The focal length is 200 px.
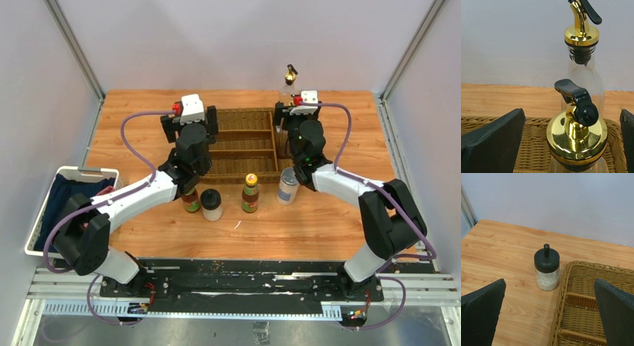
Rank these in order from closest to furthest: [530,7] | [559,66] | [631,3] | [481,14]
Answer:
[631,3] < [530,7] < [481,14] < [559,66]

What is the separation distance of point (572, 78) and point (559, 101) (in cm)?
28.0

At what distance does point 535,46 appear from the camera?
0.47 metres

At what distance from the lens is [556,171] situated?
140mm

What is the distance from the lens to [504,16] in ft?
1.45

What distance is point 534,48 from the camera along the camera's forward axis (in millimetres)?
479

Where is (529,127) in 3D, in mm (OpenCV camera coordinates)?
(-32, 79, 399)

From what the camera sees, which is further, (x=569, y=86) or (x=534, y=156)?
(x=534, y=156)

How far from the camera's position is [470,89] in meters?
0.57

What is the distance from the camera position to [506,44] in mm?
485

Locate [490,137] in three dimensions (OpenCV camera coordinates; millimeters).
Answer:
(-26, 24, 101)

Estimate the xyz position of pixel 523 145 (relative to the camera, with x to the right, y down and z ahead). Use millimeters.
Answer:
(-45, 117, 416)

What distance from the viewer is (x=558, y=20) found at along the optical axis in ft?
1.39

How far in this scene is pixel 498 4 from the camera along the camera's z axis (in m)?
0.43

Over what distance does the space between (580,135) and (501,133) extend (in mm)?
42

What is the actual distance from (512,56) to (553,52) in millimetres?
99

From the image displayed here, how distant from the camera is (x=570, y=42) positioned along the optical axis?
0.20 meters

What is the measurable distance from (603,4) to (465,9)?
283mm

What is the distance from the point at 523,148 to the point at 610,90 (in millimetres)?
258

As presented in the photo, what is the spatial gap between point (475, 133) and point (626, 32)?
15.43 inches

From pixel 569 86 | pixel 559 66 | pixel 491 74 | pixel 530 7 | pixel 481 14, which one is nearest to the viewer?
pixel 569 86

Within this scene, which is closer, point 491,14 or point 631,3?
point 631,3

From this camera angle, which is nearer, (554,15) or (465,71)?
(554,15)
